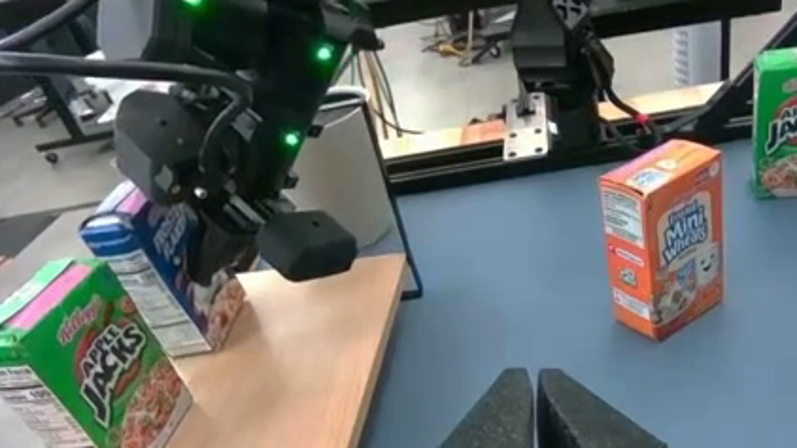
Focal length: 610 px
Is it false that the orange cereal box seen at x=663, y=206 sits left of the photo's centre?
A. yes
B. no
A.
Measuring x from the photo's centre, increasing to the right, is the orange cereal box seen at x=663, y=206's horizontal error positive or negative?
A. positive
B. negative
A.
